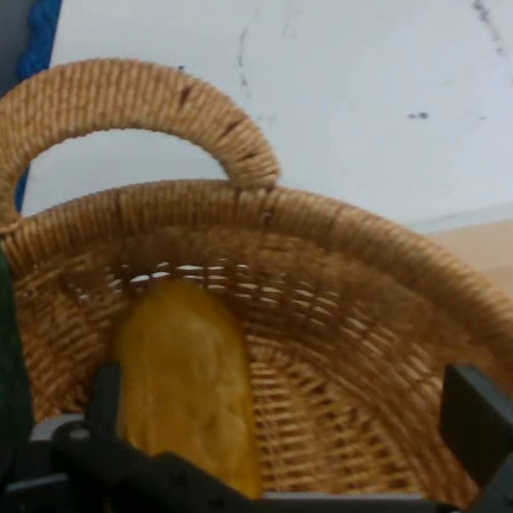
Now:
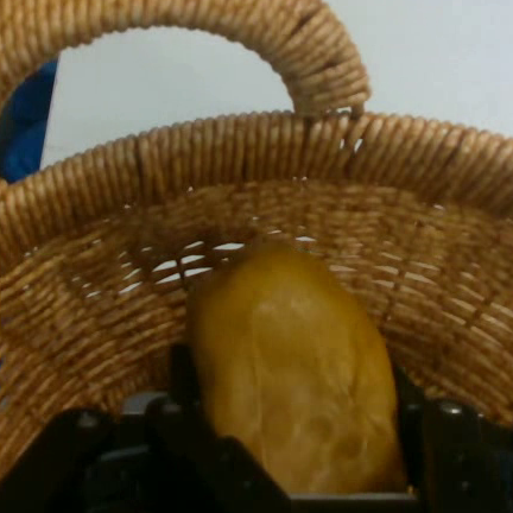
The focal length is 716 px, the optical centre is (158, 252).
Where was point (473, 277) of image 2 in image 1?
[362, 304]
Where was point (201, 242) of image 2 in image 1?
[167, 263]
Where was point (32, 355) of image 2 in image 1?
[36, 340]
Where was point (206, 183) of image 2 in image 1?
[167, 224]
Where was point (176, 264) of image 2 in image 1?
[148, 277]
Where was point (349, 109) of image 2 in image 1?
[265, 184]
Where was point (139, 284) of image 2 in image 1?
[119, 291]
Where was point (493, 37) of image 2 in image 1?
[412, 107]
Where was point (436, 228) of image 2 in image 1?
[331, 268]
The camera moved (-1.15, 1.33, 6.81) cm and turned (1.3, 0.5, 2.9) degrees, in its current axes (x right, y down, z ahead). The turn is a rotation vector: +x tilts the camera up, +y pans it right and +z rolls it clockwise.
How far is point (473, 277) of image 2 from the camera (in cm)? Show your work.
In image 1: (362, 304)
Lens distortion: small
Corrected for the turn = (362, 304) rotated by (-1.3, -0.5, -2.9) degrees = (358, 310)
Disparity in x = 358 − 473 = -115 px
Pixels from centre = 358 − 158 = 200 px
Depth = (focal length × move right − pixels from centre × move ahead) / disparity = (716 × (-1.15) − 200 × 6.81) / (-115) = (-823.4 − 1362) / (-115) = -2185.4 / (-115) = 19.0 cm
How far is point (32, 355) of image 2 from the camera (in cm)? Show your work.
In image 1: (36, 340)
Lens distortion: small
Corrected for the turn = (36, 340) rotated by (-1.3, -0.5, -2.9) degrees = (34, 363)
Disparity in y = 363 − 355 = 8 px, too small to triangulate
Depth by eye ≈ 20.7 cm
